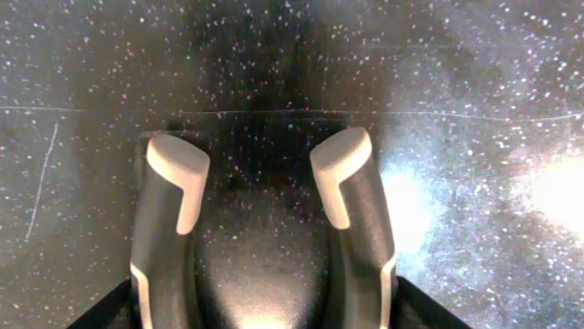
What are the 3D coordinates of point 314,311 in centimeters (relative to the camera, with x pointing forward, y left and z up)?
(10.1, -0.6, -3.7)

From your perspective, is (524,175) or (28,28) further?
(524,175)

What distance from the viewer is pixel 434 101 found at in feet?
0.29

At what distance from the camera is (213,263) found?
0.09 m

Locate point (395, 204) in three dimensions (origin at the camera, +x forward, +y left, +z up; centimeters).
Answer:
(9.4, -2.4, -0.9)

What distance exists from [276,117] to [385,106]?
0.02 m

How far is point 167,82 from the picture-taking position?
0.08 m

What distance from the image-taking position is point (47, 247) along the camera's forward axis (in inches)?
3.40

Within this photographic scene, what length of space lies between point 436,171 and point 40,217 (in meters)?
0.09

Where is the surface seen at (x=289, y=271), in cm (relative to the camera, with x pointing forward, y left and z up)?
(9.6, 0.1, -2.6)

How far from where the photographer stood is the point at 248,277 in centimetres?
9.5

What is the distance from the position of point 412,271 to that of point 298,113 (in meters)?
0.05

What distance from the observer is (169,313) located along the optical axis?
7.8 centimetres

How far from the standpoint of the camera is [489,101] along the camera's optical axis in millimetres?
89

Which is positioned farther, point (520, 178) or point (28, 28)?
point (520, 178)

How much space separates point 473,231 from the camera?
0.10 m

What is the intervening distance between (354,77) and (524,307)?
0.08 meters

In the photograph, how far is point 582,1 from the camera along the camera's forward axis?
85mm

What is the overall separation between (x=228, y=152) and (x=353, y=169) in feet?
0.09

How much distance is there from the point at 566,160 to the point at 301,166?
6.2cm

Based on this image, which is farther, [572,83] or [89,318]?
[572,83]
